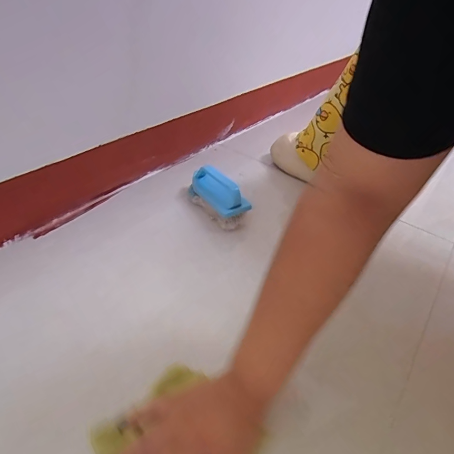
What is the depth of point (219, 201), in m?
0.602
